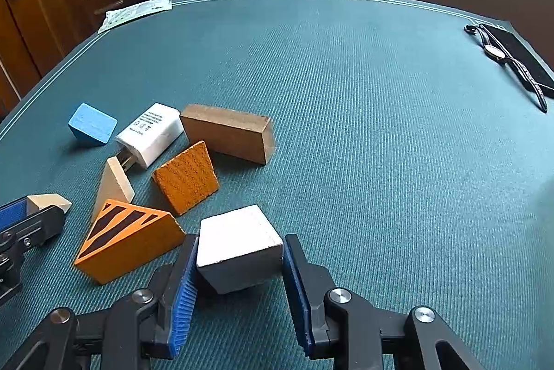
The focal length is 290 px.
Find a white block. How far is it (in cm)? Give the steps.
Location: (240, 247)
Endpoints: (196, 262), (280, 237)
Size in pixels = √((280 − 196)² + (262 − 237)²) = 88 px
Physical size ≈ 3.0 cm
Depth = focal length × physical size ÷ size in pixels = 290 × 3.0 ÷ 88 = 9.9 cm
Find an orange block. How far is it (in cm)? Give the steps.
Location: (187, 178)
Endpoints: (163, 195), (212, 163)
Size in pixels = √((212 − 163)² + (195 − 163)²) = 59 px
Physical size ≈ 3.1 cm
Depth = focal length × physical size ÷ size in pixels = 290 × 3.1 ÷ 59 = 15.2 cm
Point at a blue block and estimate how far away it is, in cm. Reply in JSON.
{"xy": [92, 129], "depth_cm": 21.3}
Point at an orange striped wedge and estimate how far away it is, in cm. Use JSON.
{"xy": [127, 241], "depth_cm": 12.5}
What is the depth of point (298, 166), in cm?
17.2
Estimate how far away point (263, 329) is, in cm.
11.4
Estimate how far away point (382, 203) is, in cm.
14.6
